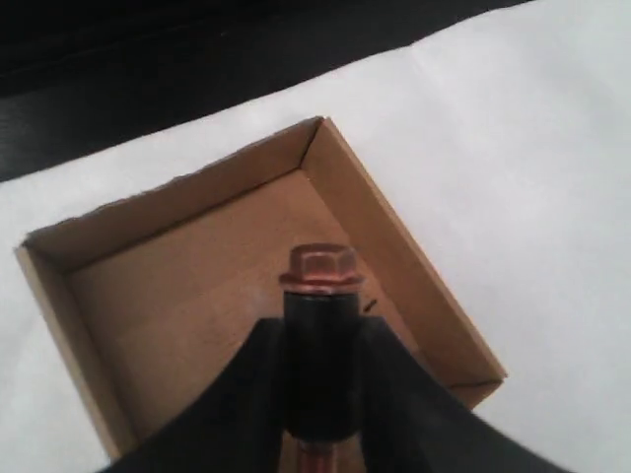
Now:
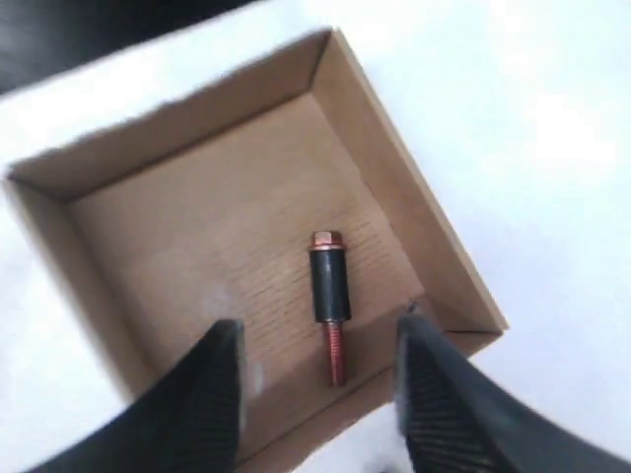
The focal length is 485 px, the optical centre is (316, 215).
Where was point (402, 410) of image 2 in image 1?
on the gripper
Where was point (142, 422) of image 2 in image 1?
on the gripper
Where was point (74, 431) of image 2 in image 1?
out of view
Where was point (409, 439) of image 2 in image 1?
on the gripper
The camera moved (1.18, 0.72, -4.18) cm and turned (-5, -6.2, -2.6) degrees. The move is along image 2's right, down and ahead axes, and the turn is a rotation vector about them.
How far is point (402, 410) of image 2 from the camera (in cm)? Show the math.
Same point in image 1: it moves with the camera, so can't triangulate
Estimated depth ≈ 10.9 cm
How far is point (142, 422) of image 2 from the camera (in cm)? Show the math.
Same point in image 1: it moves with the camera, so can't triangulate
Estimated depth ≈ 7.4 cm
